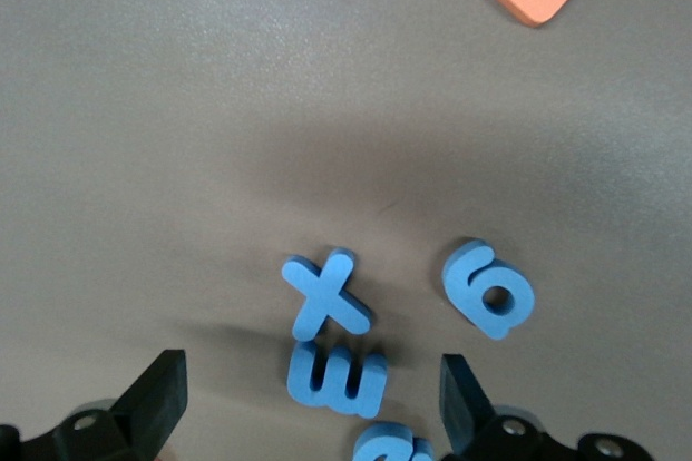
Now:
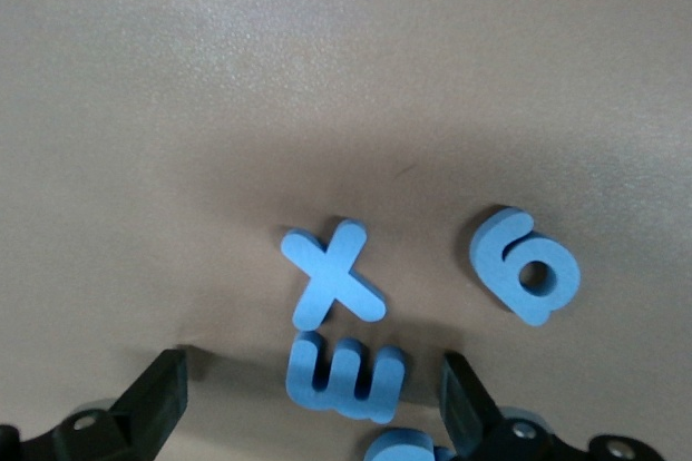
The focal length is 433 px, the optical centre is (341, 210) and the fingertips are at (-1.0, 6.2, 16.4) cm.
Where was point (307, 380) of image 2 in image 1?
[305, 382]
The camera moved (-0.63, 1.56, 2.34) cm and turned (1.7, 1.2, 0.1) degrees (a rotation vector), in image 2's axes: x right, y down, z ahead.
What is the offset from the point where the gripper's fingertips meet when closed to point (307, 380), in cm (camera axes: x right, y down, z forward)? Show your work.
In image 1: (305, 382)
Lens distortion: small
With the camera's turn undone = (305, 382) rotated by (-1.7, -1.2, -0.1) degrees = (296, 397)
Disparity in y = 397 − 380 = 17 px
Pixels from centre = 397 − 210 = 187 px
Depth = (focal length × move down − pixels from centre × move ahead) ÷ disparity = (433 × 1.56 − 187 × 2.34) ÷ 17 = (675.48 − 437.58) ÷ 17 = 237.9 ÷ 17 = 14.0 cm
Right of the camera = (x − centre x) × depth ÷ focal length = (307 − 341) × 14.0 ÷ 433 = -1.1 cm
Down from the camera = (y − centre y) × depth ÷ focal length = (380 − 210) × 14.0 ÷ 433 = 5.5 cm
Offset = (right, down, depth) − fingertips = (-1.1, 5.5, 14.0) − (-1.0, 6.2, 16.4) = (-0.1, -0.7, -2.4) cm
Would closing now pinch that exact spot? yes
